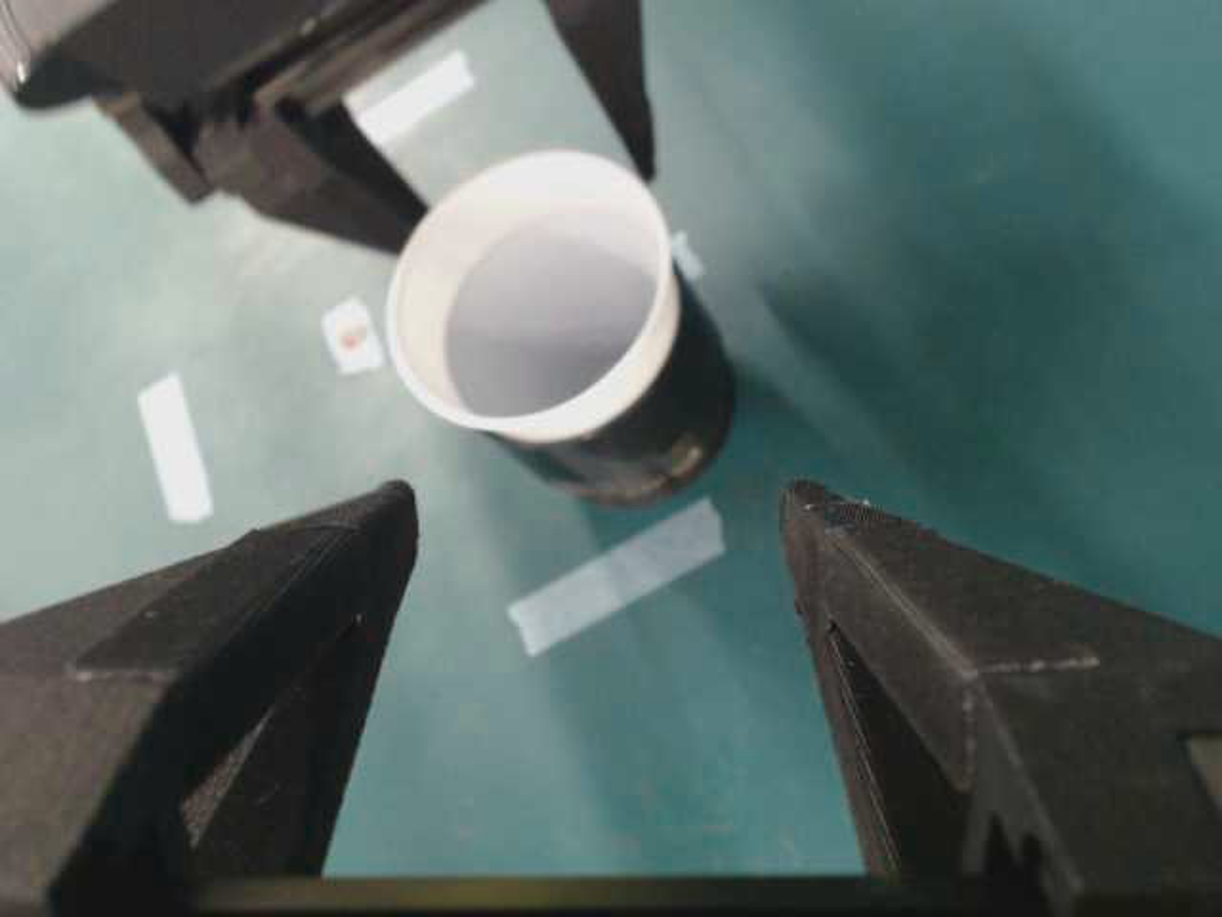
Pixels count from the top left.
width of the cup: 0.069 m.
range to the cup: 0.326 m.
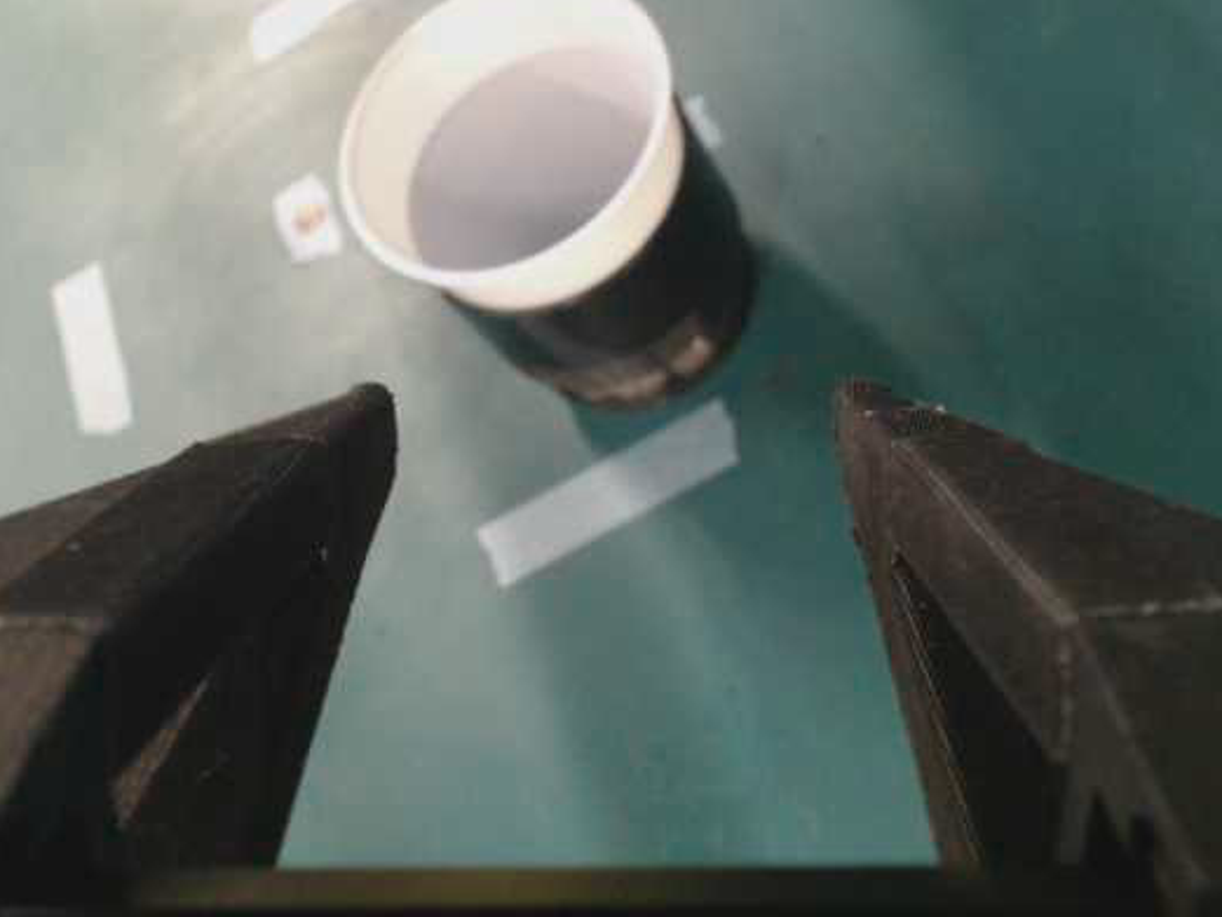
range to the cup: 0.343 m.
